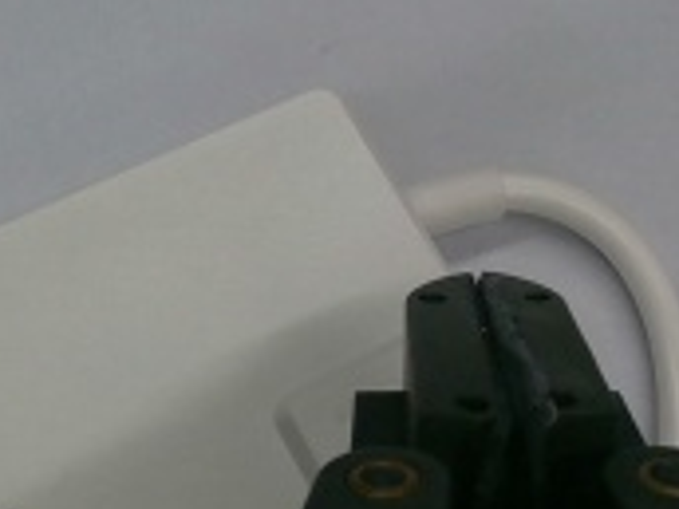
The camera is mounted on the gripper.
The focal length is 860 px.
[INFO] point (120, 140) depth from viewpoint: 16.5cm
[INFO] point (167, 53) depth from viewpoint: 17.2cm
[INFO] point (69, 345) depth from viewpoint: 12.4cm
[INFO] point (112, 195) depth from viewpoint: 13.3cm
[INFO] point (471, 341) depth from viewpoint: 9.1cm
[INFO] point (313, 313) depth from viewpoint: 12.6cm
